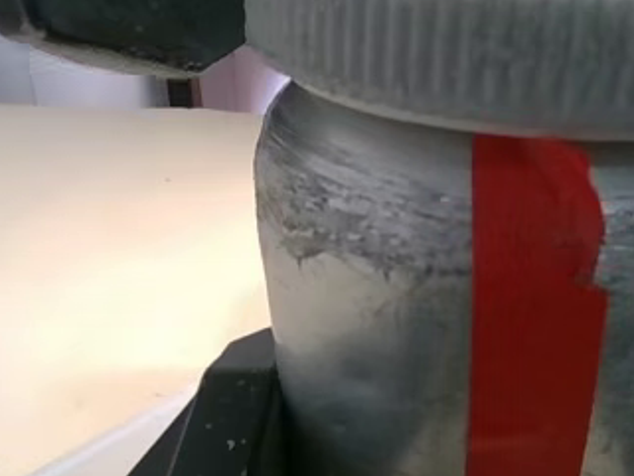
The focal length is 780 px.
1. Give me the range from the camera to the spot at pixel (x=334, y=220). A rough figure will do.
6 cm
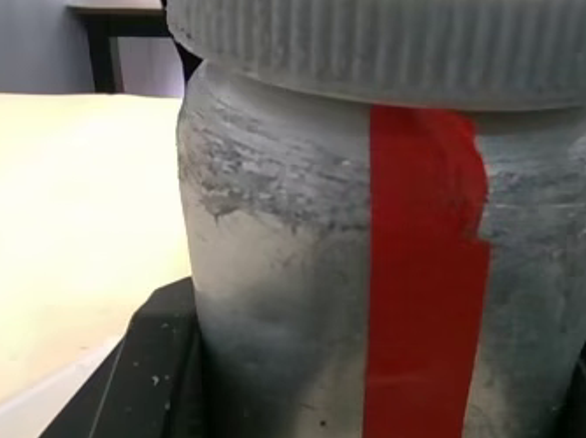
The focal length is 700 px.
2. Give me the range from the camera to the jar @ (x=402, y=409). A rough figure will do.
6 cm
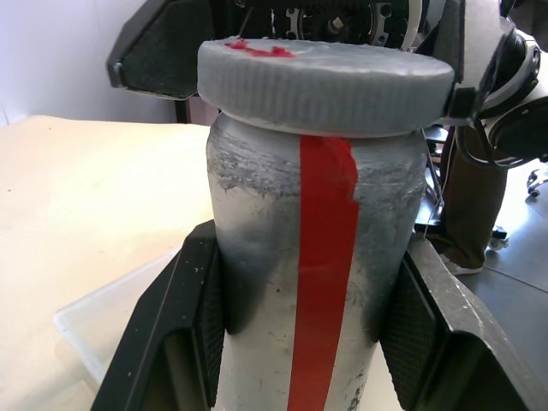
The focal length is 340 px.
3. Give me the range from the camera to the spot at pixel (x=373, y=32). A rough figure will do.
10 cm
